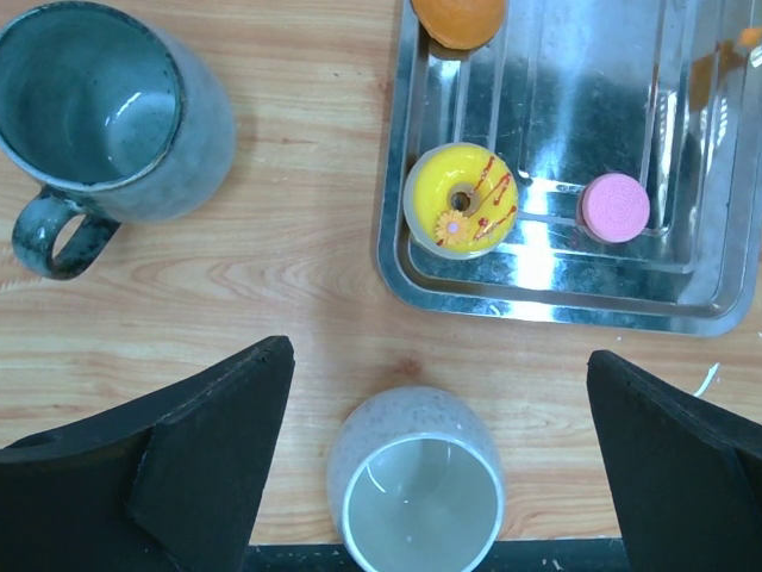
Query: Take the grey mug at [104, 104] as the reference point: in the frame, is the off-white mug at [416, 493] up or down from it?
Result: down
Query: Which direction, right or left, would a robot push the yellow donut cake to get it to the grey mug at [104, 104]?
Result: left
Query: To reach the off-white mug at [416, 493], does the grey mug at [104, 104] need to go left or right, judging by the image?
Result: right
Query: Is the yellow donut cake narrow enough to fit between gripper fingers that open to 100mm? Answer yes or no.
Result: yes
